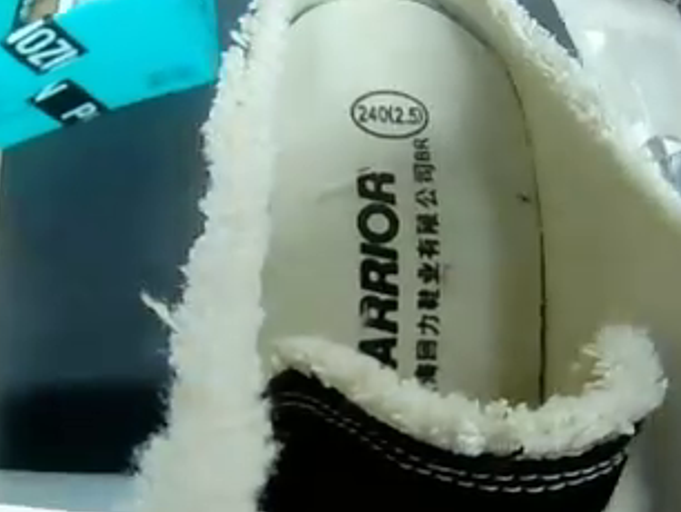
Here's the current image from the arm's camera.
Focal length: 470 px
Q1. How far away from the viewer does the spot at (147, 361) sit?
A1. 38.9 centimetres

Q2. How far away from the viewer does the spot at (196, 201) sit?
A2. 42.8 centimetres

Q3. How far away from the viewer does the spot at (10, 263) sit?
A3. 41.3 centimetres

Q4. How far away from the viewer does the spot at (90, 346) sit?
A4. 39.2 centimetres

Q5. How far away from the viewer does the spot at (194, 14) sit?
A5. 36.2 centimetres

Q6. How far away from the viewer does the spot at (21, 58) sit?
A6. 32.6 centimetres

